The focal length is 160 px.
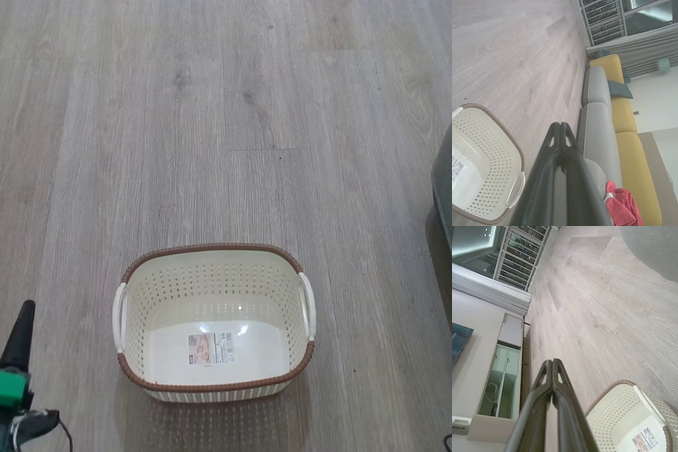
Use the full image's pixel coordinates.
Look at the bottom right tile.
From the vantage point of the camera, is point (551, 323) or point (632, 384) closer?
point (632, 384)

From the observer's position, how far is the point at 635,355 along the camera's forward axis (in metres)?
0.652

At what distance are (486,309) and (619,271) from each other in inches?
125.93

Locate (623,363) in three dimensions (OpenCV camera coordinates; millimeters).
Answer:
(250, 108, 693)

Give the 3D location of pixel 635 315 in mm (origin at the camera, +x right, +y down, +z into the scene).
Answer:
(309, -105, 722)

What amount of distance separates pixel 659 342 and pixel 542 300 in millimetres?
2354

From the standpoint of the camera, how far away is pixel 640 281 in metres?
0.753

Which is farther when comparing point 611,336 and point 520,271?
point 520,271

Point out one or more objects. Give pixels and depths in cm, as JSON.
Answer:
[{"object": "basket", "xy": [617, 410], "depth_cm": 55.5}, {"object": "low cabinet", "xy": [501, 383], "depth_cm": 159.9}]

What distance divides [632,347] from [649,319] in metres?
0.127

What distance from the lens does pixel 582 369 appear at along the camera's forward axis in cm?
96.2

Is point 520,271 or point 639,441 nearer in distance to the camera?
point 639,441

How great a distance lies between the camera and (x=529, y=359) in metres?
2.271

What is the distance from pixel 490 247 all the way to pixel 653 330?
15.294ft

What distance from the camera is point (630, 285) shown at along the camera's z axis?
80.9 cm

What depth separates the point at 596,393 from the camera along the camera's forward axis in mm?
790

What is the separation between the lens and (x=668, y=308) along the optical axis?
587 mm

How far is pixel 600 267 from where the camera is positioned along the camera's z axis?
115.0cm
